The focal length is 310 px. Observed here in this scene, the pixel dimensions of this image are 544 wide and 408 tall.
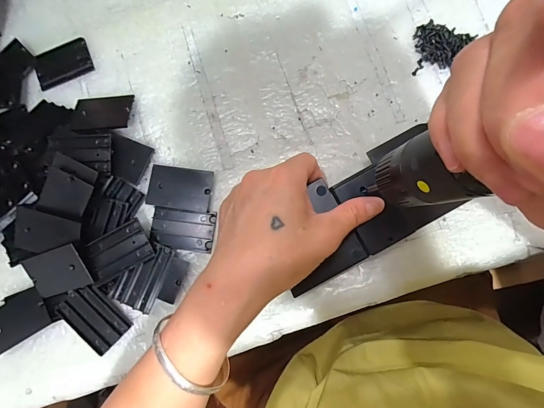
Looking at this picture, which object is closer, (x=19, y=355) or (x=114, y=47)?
(x=19, y=355)

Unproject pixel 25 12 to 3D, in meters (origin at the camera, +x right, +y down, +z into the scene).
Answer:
(-0.249, -0.194, 0.321)

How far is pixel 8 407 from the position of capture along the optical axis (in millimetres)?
268

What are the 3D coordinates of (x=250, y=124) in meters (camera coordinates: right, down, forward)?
(-0.019, -0.071, 0.282)

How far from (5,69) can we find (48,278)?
20.6 centimetres

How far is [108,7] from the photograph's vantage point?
1.026 ft

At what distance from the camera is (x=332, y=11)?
29.1 cm

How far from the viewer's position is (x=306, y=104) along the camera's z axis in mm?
281

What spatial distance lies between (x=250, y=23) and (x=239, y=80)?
58 millimetres

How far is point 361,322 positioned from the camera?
0.367 metres

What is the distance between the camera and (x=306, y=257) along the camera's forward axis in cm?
19.1

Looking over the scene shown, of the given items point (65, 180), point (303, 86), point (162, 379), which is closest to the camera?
point (162, 379)

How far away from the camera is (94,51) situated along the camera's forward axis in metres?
0.305

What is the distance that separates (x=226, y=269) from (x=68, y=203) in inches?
6.22

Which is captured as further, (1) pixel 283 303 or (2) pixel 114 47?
(2) pixel 114 47

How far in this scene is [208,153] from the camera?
0.282 m

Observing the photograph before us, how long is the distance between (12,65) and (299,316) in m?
0.354

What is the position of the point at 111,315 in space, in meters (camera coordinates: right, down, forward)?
(-0.131, 0.090, 0.257)

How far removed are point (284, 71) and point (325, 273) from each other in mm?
182

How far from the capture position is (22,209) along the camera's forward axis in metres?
0.253

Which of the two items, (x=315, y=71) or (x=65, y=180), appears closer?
(x=65, y=180)

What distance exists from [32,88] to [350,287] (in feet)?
1.130

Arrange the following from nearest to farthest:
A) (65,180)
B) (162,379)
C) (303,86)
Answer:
(162,379)
(65,180)
(303,86)
